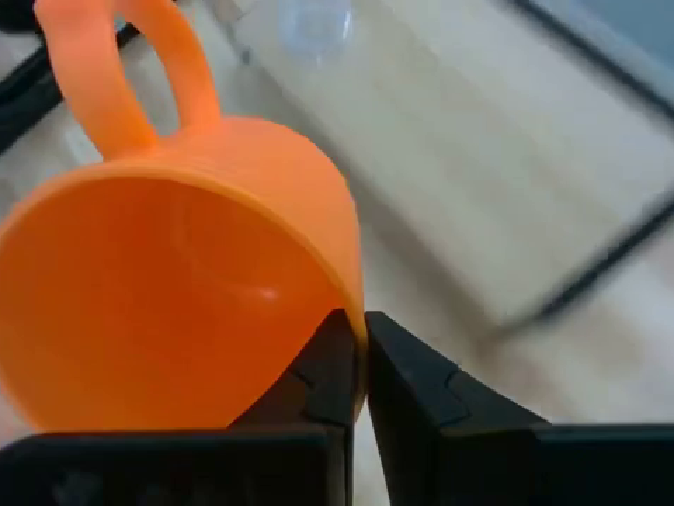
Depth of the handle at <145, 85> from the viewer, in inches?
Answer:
It's about 21.0 inches away.
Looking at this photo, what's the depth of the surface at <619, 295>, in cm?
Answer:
The depth is 37.4 centimeters.
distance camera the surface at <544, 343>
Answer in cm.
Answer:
The camera is 37.8 centimeters from the surface at <544, 343>.
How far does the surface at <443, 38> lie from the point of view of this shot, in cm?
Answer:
The camera is 41.2 centimeters from the surface at <443, 38>.
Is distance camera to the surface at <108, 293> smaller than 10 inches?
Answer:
yes
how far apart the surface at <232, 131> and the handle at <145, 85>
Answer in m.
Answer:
It comes to 0.481 meters.
